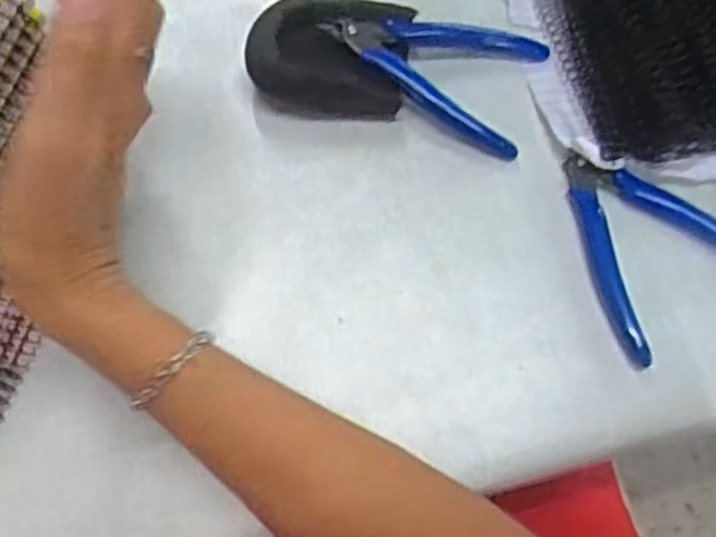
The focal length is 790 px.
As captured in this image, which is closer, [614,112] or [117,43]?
[117,43]

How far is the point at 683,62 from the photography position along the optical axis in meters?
0.383

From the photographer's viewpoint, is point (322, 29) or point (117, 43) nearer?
point (117, 43)

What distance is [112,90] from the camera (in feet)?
0.983

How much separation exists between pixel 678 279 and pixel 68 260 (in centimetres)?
28.1

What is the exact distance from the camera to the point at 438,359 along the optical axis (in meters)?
0.389

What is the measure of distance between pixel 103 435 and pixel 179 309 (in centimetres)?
6.9

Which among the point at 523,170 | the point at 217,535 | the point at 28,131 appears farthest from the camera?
the point at 523,170

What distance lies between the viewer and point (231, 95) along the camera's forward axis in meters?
0.424

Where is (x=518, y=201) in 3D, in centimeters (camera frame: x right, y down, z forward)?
(8.4, -3.5, 41.1)

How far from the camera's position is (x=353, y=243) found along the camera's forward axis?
0.405 m

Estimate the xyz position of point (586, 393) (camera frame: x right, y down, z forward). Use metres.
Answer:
(0.111, 0.060, 0.382)

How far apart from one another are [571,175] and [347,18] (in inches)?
5.68

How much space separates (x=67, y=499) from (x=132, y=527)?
0.109ft

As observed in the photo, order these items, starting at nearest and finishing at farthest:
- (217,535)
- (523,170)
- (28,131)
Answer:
1. (28,131)
2. (217,535)
3. (523,170)

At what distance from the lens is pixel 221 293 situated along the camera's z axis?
1.312 feet

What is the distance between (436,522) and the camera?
31.1cm

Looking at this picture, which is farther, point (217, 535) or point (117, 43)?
point (217, 535)

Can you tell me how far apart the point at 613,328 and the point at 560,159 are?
9.2 cm

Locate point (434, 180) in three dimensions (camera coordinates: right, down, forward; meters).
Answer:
(0.040, -0.046, 0.414)

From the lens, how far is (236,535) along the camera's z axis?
1.211ft

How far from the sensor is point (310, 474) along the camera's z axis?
310mm

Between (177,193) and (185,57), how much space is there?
3.01 inches
